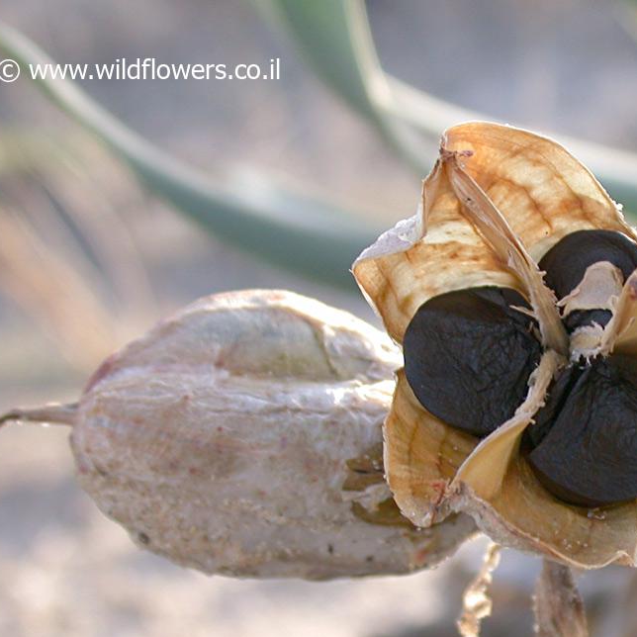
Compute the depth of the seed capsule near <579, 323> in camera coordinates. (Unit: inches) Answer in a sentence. Seen from the camera, the seed capsule near <579, 323> lies at a depth of 5.1 in.
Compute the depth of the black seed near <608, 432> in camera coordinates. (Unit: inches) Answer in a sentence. Seen from the camera, the black seed near <608, 432> lies at a depth of 4.9 in.
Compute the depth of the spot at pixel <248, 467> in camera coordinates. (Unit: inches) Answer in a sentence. Seen from the camera, the spot at pixel <248, 467> lies at a depth of 5.1 in.
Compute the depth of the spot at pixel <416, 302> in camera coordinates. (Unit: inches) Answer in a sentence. Seen from the camera, the spot at pixel <416, 302> lies at a depth of 5.1 in.
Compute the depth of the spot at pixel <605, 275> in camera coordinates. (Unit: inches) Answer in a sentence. Seen from the camera, the spot at pixel <605, 275> lies at a depth of 5.0 in.
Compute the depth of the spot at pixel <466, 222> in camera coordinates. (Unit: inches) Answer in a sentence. Seen from the camera, the spot at pixel <466, 222> lies at a depth of 5.1 in.
